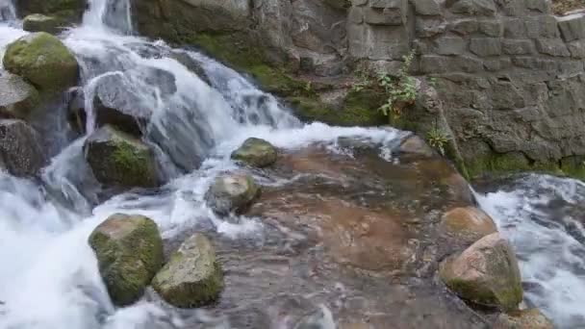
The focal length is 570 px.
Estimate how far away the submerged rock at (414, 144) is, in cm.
566.8
